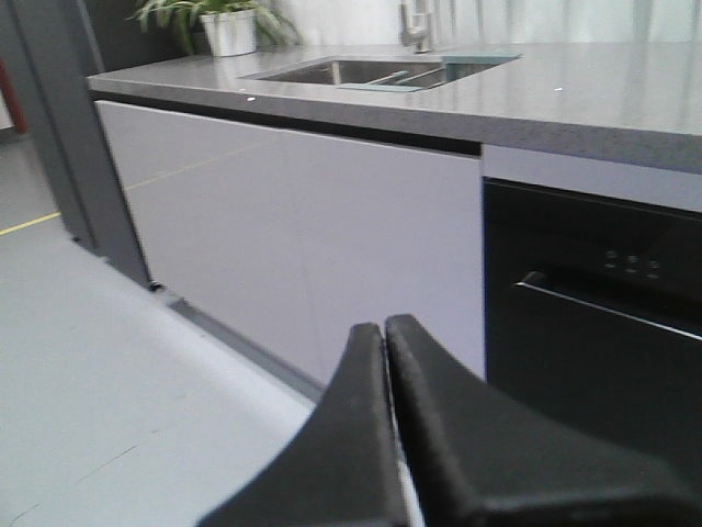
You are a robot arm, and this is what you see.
Range to the spot at pixel x=352, y=45 in metres? No need to be exact. Number only.
1.7
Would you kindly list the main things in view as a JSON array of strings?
["gripper", "countertop", "sink", "tap", "potted plant", "pale cabinet panels", "black built-in appliance", "floor"]
What's the range from the camera to the spot at pixel x=201, y=427 in metres? No need to be exact. Number only.
1.4
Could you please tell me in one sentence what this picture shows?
A dark gripper points towards a kitchen counter with a sink, a tap and a potted plant on top, and pale panels and a black built-in appliance below.
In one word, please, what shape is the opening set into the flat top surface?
Rectangular
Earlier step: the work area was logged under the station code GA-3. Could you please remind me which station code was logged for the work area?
Station code GA-3
